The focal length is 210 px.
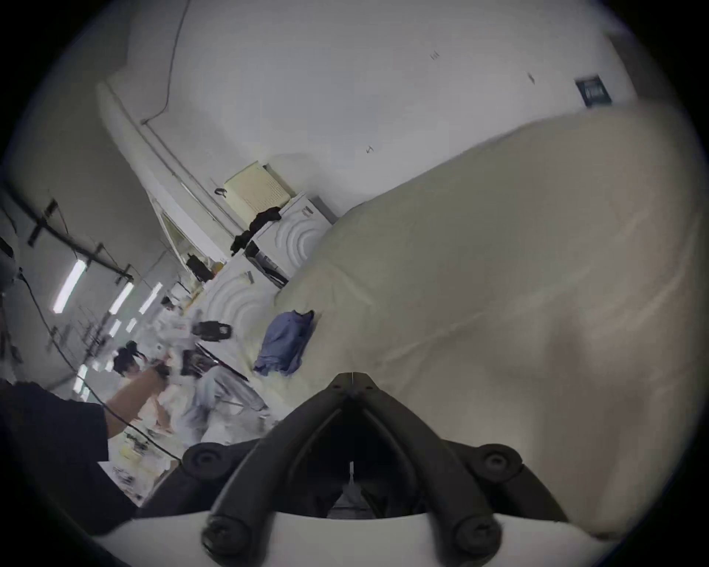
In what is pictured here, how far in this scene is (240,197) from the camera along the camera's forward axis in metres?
1.299

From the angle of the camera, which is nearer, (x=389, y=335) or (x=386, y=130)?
(x=389, y=335)

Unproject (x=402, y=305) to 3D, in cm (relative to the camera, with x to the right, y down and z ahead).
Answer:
(8.6, 3.8, 36.6)

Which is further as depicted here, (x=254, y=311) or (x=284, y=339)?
(x=254, y=311)

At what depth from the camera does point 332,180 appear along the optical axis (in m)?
1.377

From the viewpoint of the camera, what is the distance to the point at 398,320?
13.60 inches

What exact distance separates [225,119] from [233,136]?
18.4 cm

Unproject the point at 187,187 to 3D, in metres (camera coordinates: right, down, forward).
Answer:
(-1.684, -0.972, 1.520)

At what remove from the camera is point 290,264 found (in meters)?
1.294

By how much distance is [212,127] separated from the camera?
1.303m

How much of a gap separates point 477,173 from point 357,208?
887 mm

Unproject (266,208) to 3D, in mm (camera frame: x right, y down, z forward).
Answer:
(-659, -565, 1419)

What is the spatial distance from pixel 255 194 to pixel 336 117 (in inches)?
31.94

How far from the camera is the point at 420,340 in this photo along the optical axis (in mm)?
285

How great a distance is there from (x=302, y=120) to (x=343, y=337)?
1.373m

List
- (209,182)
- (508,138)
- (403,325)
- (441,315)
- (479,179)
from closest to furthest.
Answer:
(441,315), (403,325), (479,179), (508,138), (209,182)

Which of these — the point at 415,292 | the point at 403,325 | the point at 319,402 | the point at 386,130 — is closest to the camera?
the point at 319,402

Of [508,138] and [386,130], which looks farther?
[386,130]

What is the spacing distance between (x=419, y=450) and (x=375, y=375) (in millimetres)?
261

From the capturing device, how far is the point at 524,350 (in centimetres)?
16.9

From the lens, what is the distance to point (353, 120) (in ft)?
3.141

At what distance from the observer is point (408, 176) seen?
1.093 meters

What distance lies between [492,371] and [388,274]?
31.7cm
